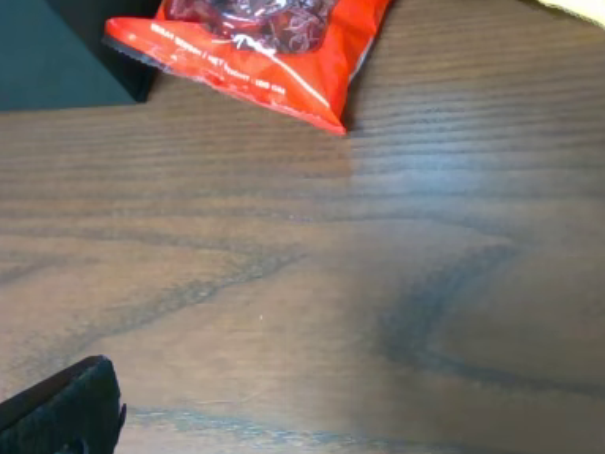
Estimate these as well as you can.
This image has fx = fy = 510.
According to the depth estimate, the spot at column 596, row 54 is 200 mm from the camera.
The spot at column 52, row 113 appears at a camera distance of 267 mm.
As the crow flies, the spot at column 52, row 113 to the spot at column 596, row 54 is 256 mm.
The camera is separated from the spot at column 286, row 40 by 201 mm.
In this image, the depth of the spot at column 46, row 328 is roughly 219 mm.
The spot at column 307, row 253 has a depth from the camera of 201 mm.
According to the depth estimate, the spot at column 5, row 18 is 207 mm from the camera.
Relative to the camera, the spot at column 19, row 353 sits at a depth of 218 mm.
